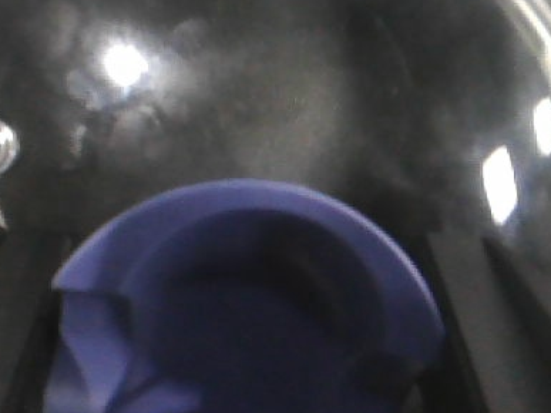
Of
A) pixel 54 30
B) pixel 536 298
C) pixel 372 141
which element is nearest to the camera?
pixel 536 298

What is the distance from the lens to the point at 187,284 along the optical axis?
0.099 meters

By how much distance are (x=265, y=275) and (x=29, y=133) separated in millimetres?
125

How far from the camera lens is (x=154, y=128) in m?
0.206

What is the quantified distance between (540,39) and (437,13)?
0.029m

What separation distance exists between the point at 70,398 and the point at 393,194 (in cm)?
13.4

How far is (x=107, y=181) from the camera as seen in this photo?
207 millimetres

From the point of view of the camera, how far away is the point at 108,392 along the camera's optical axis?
0.096m

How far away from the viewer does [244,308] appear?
100 millimetres

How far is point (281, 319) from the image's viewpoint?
100 millimetres

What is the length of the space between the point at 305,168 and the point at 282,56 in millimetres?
35

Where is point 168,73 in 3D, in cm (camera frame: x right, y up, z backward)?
(-3.2, 3.9, -20.3)

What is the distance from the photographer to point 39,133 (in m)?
0.200

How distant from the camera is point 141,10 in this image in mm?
197

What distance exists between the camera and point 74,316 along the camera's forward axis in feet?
0.314

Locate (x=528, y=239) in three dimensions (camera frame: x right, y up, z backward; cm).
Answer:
(7.1, -0.9, -20.6)

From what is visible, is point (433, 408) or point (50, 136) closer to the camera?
point (433, 408)

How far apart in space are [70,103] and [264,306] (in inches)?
4.85

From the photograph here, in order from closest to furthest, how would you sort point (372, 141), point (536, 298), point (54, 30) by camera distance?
point (536, 298) → point (54, 30) → point (372, 141)

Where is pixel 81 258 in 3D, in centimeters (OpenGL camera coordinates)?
(-2.6, -0.7, -9.5)

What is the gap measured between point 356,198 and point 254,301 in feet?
0.382

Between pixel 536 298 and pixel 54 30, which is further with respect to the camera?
pixel 54 30

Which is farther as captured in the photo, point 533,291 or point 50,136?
point 50,136
